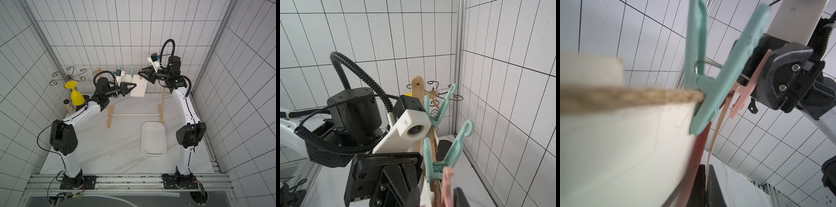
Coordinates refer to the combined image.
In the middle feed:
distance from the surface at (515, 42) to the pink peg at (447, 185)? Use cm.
The distance from the surface at (515, 42) to the pink peg at (447, 185) is 44.4 cm.
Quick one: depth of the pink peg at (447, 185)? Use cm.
In camera coordinates, the pink peg at (447, 185) has a depth of 8.0 cm.
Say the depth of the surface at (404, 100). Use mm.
Looking through the camera, the surface at (404, 100) is about 184 mm away.
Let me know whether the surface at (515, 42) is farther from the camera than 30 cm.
Yep
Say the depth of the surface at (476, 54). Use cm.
In this image, the depth of the surface at (476, 54) is roughly 59.5 cm.
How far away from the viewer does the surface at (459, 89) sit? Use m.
The distance from the camera to the surface at (459, 89) is 0.802 m.
